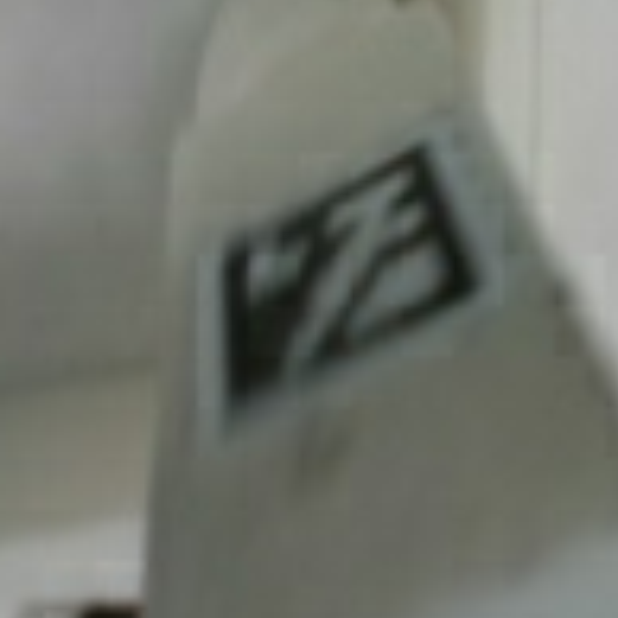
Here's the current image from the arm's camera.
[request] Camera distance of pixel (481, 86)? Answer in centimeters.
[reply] approximately 12.5 cm
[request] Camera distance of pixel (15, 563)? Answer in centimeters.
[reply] approximately 12.9 cm
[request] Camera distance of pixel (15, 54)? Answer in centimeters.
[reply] approximately 14.1 cm
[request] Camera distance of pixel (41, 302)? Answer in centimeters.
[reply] approximately 14.9 cm
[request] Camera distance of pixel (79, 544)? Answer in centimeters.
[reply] approximately 13.0 cm
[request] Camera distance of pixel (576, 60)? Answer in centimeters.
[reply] approximately 12.5 cm
